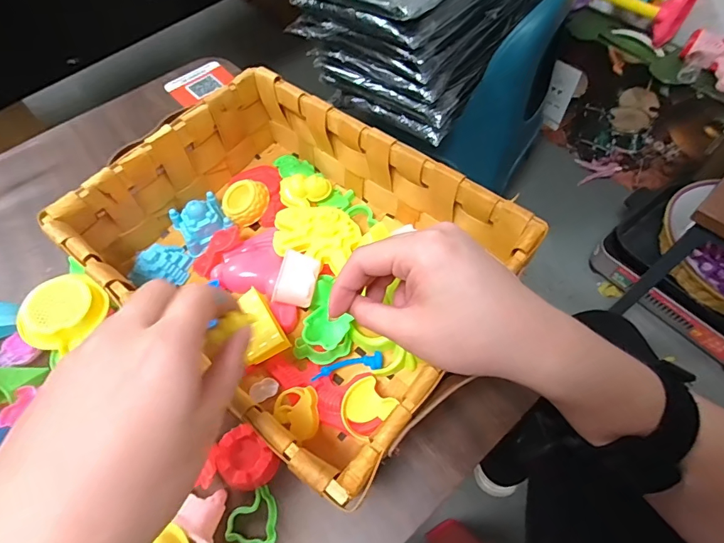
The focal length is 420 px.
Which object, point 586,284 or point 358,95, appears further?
point 586,284

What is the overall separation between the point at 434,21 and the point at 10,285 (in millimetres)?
743

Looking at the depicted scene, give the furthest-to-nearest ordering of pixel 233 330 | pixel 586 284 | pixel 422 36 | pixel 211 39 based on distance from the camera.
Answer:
pixel 211 39 → pixel 586 284 → pixel 422 36 → pixel 233 330

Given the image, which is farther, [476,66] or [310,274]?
[476,66]

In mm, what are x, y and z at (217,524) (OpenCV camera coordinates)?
(-101, 176, 293)

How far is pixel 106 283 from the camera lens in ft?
0.98

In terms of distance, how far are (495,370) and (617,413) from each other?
0.214 ft

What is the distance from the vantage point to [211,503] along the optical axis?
0.29 m

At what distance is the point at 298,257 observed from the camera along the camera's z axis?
0.36 metres

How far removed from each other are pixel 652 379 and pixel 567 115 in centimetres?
118.8

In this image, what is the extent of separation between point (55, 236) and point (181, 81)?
337mm

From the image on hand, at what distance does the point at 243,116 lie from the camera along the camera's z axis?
0.43 metres

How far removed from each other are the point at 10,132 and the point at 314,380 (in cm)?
125.3

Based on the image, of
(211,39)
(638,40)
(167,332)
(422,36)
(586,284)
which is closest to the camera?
(167,332)

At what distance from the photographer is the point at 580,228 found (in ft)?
4.40

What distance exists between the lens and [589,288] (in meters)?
1.35

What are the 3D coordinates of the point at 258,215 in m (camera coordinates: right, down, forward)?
(-0.105, -0.057, 0.424)

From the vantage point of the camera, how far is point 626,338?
47.7cm

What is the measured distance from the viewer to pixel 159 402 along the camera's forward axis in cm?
16.6

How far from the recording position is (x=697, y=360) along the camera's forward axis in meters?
0.97

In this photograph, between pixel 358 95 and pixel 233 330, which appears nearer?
pixel 233 330

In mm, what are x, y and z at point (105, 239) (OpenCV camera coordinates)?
(-236, -30, 387)

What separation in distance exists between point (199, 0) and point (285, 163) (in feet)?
3.27
